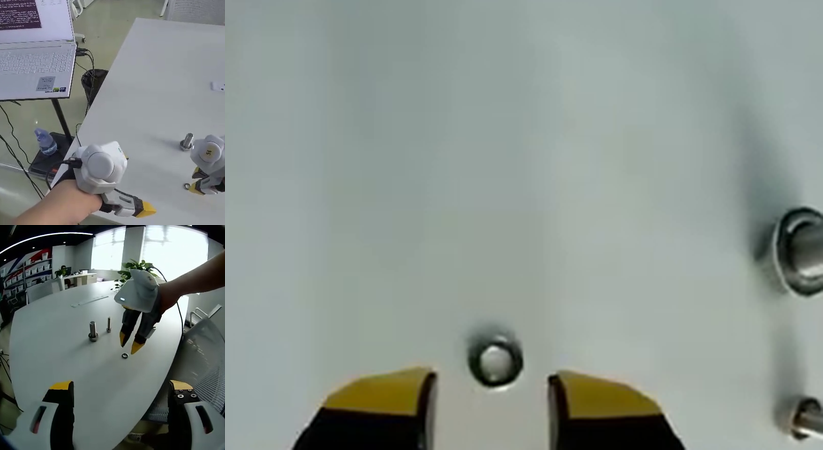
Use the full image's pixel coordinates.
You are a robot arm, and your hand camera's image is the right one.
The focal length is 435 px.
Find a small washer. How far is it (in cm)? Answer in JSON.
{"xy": [497, 359], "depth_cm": 14.2}
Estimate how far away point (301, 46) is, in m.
0.188
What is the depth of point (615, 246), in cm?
15.1
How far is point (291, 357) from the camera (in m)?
0.147
